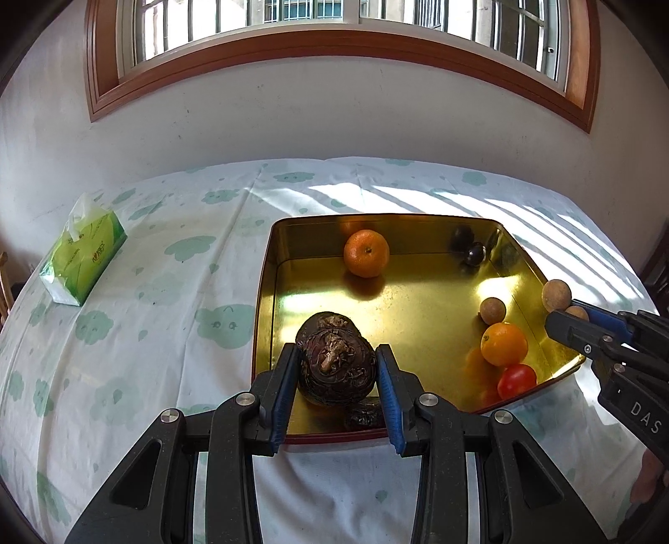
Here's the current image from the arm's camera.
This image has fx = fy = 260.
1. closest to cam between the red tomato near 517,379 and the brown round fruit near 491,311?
the red tomato
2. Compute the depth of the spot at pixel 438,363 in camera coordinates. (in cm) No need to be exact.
18 cm
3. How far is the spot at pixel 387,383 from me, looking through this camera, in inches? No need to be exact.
4 in
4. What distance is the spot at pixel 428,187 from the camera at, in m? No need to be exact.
0.39 m
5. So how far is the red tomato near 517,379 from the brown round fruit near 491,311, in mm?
67 mm
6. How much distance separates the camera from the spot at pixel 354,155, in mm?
564 mm
